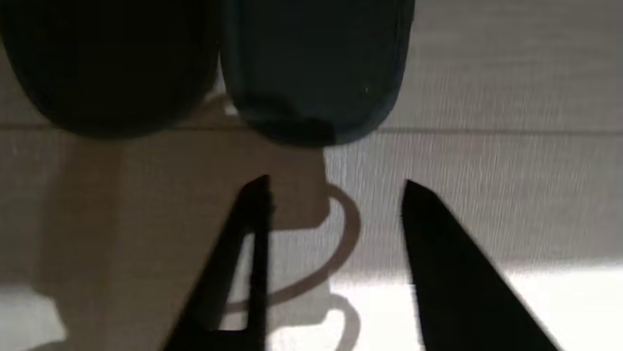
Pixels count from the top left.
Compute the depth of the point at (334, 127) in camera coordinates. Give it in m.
The point at (334, 127) sits about 0.196 m away.

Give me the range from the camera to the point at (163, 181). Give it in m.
0.200 m.

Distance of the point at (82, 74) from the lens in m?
It's 0.175 m away.

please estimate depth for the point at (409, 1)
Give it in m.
Looks like 0.190 m.

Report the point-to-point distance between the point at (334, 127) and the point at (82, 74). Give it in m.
Best guess: 0.102 m.

